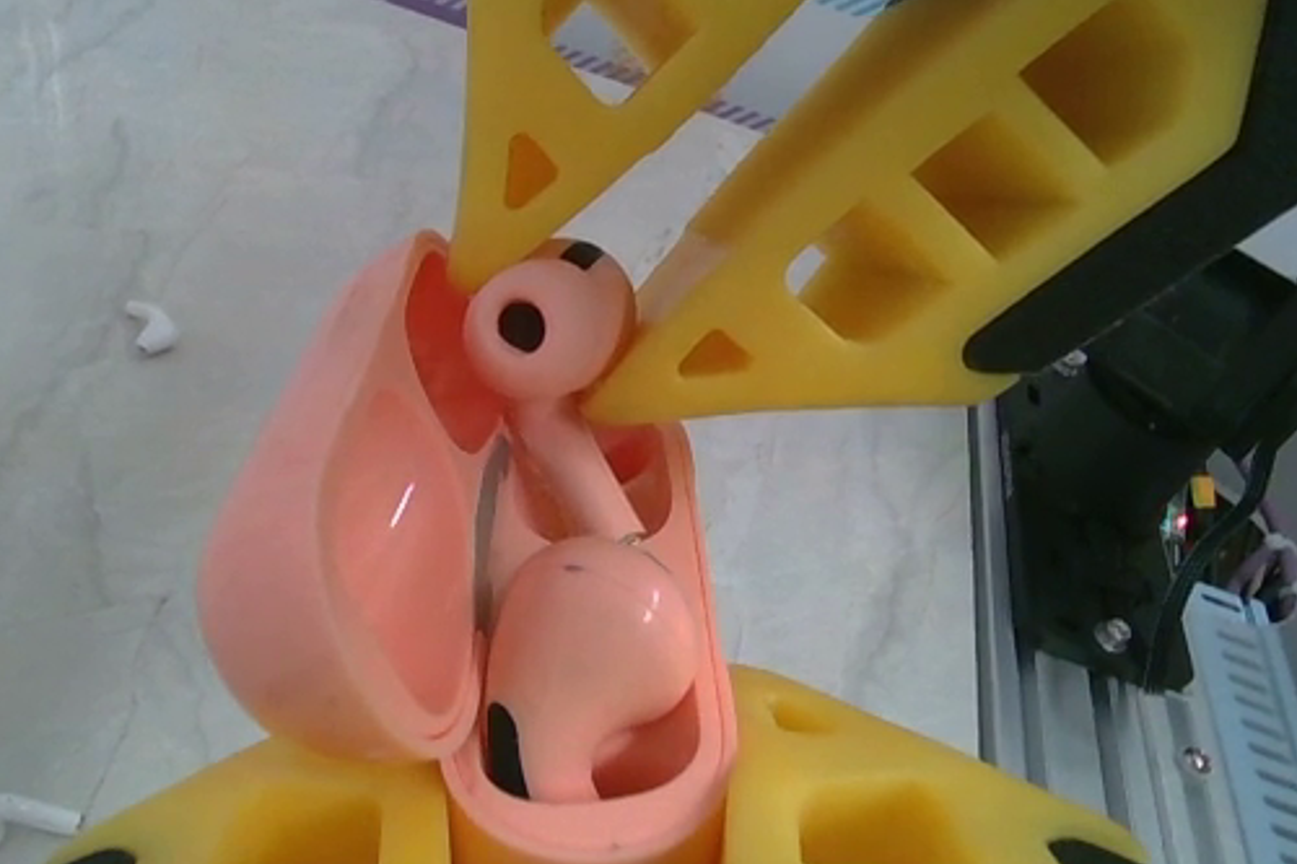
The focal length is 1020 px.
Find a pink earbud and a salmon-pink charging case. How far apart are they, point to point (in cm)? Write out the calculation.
Pink earbud: pixel (595, 634), depth ≈ 6.8 cm
Salmon-pink charging case: pixel (341, 556), depth ≈ 6.3 cm
Offset in the image plane ≈ 1.7 cm
Depth offset = 6.8 - 6.3 = 0.5 cm
Straight-line distance = sqrt(offset in the image plane^2 + depth offset^2) = sqrt(1.7^2 + 0.5^2) = 1.8 cm
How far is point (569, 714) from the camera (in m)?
0.067
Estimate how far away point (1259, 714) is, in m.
0.399
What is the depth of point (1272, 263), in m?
0.354
